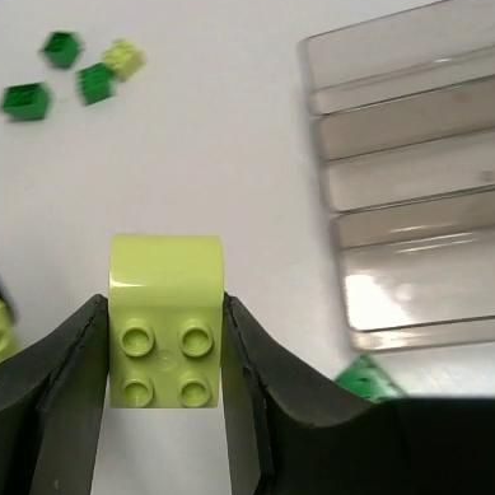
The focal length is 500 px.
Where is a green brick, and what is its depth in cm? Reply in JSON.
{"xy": [27, 102], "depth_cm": 52.6}
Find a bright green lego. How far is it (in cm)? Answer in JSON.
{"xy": [166, 293], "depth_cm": 13.6}
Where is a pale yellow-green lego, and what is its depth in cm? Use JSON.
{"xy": [124, 57], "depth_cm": 50.5}
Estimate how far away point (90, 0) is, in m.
0.592
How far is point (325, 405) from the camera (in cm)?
7.3
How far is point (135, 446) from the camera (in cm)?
36.6
